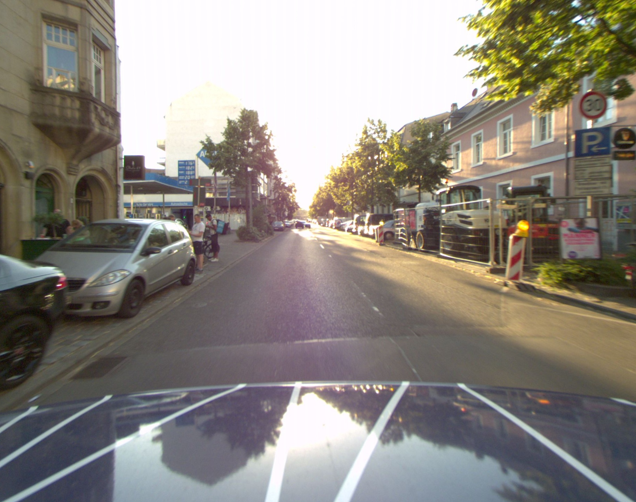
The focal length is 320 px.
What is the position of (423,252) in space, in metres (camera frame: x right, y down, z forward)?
(4.64, 0.03, 14.37)

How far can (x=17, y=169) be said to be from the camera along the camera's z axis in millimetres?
7520

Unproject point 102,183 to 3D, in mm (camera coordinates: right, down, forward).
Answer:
(-8185, -2554, 11320)

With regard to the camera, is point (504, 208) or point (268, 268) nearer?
point (504, 208)

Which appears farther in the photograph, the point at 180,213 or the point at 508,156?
the point at 180,213

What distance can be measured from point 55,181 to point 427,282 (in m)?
11.1

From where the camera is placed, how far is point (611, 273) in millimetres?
6538

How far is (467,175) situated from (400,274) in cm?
1749

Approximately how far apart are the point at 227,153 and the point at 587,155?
59.1ft

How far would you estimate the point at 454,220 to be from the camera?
12.2m

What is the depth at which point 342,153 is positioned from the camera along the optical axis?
1824 inches

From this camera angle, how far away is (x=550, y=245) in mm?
8948

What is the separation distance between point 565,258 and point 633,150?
8.90 m

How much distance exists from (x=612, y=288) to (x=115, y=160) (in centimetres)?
1524

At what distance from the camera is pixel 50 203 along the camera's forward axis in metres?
9.08

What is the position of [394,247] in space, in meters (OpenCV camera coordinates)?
(4.20, -0.26, 17.98)

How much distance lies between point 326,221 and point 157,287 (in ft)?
229

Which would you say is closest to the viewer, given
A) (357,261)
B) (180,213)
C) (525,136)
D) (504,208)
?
(504,208)

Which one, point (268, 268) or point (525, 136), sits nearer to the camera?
point (268, 268)

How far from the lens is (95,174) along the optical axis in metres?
10.8

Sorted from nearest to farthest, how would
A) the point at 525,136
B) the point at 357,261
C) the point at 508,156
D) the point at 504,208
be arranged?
the point at 504,208
the point at 357,261
the point at 525,136
the point at 508,156

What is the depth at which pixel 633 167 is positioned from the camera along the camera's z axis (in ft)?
40.1

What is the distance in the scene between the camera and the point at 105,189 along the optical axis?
1150cm
